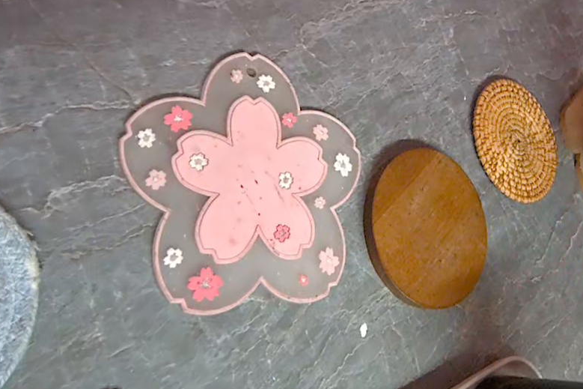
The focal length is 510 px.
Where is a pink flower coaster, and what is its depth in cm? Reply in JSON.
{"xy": [245, 166], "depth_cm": 31.6}
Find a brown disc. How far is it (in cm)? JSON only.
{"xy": [424, 219], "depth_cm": 36.9}
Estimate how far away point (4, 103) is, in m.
0.26
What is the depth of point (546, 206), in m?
0.47
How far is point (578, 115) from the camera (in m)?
0.52
